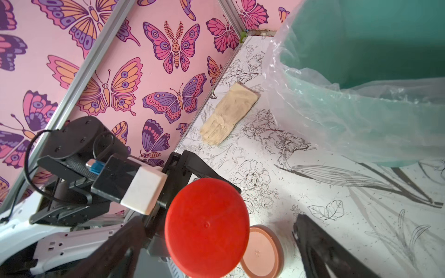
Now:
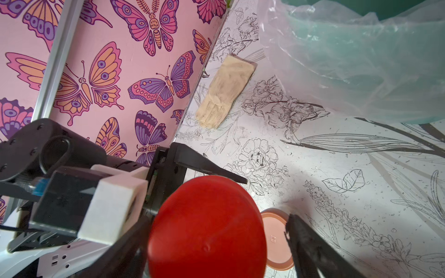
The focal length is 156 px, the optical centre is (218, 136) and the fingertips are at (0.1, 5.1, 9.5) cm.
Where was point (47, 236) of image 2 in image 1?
[66, 214]
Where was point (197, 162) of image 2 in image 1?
[203, 169]
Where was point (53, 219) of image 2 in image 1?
[106, 188]
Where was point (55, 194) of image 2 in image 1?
[110, 171]
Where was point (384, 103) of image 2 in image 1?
[351, 145]
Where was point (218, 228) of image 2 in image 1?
[217, 212]
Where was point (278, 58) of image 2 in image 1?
[274, 98]
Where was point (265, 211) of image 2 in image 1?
[253, 226]
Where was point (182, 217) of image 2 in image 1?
[192, 201]
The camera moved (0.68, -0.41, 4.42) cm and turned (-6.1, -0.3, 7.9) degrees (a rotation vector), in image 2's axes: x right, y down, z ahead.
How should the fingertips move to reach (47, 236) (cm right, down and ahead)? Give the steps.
In image 1: (66, 214)
Lens distortion: small
Without the rotation = (66, 214) rotated by (6.1, 0.3, -7.9) degrees = (86, 213)
Parallax in x = 86 - 47 = 39 px
Pixels from centre = 86 - 218 = -132 px
Depth = (focal length * move right - pixels from centre * move ahead) / parallax = (156 * 0.68 - (-132) * 4.42) / 39 = (106.08 - (-583.44)) / 39 = 689.52 / 39 = 17.7 cm
Right of the camera: about -19.4 cm
Down from the camera: about 10.6 cm
From the fingertips = (right, down, depth) - fingertips = (-19.4, 10.6, 17.7) - (0.1, 5.1, 9.5) = (-19.5, 5.5, 8.2) cm
Between the fingers? no
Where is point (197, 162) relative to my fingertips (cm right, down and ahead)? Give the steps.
In image 1: (203, 169)
Lens distortion: small, but non-square pixels can throw off triangulation
Depth by eye: about 18.1 cm
Right of the camera: about -2.4 cm
Down from the camera: about 2.8 cm
From the fingertips = (right, down, depth) - fingertips = (-2.4, 2.8, 18.1) - (0.1, 5.1, 9.5) = (-2.5, -2.3, 8.6) cm
Between the fingers? no
